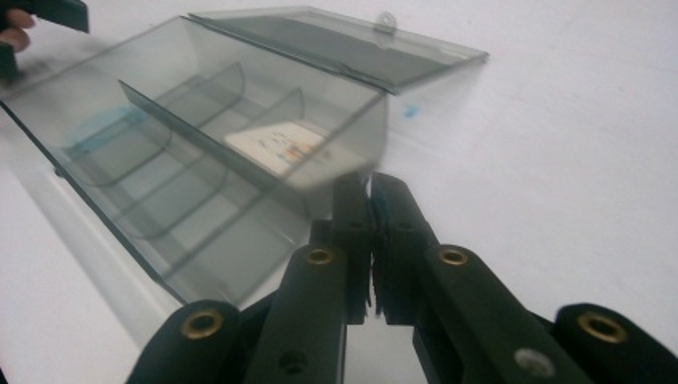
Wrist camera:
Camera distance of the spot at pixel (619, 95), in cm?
20.9 centimetres
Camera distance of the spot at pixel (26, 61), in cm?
32.5 centimetres
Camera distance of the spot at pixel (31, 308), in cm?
15.6 centimetres
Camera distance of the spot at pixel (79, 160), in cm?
22.1 centimetres
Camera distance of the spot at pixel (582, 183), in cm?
16.9 centimetres
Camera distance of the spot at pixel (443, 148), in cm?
19.4 centimetres
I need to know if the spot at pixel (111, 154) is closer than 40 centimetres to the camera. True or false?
True
